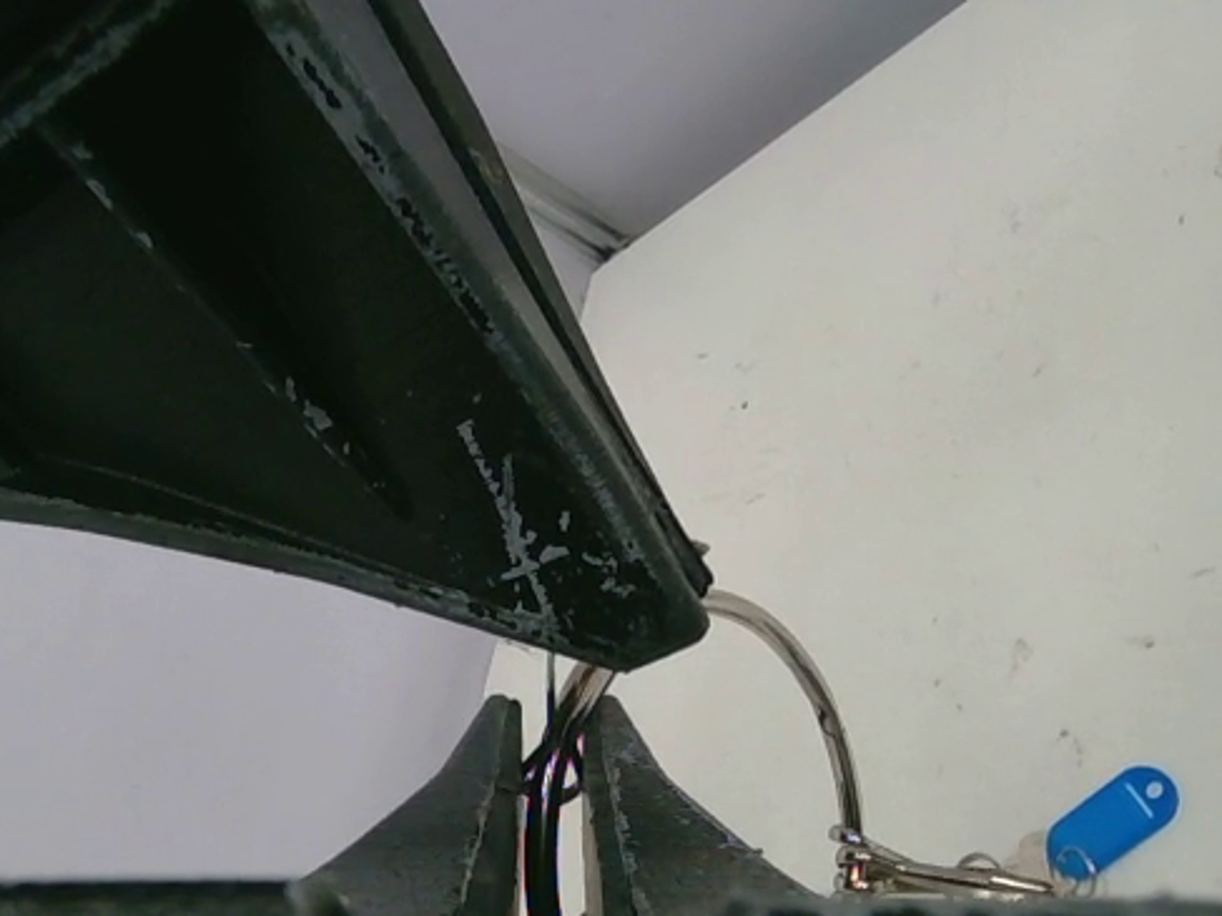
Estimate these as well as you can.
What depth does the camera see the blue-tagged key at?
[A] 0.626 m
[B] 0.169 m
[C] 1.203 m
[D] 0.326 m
D
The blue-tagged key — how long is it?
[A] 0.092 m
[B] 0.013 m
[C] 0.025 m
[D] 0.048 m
D
